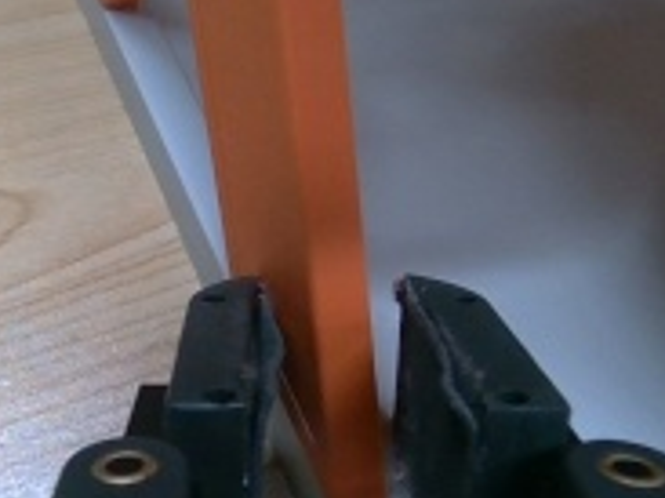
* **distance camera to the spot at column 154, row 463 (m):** 0.062
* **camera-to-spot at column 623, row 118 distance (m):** 0.163
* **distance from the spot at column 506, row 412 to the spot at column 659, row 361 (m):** 0.060
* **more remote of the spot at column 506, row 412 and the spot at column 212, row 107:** spot at column 212, row 107
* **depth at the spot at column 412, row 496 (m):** 0.086
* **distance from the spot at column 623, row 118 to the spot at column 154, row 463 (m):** 0.131
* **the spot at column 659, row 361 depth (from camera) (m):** 0.119
